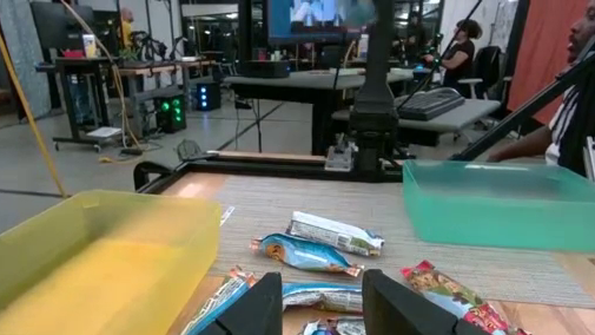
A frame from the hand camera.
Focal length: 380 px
Input: Tell me the along-axis distance from the gripper's tips to the yellow tray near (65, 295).
Output: about 24.4 centimetres
Input: Before grasping the yellow tray, what lateral and vertical alignment move is needed?
Output: left by 23.8 centimetres / down by 15.6 centimetres
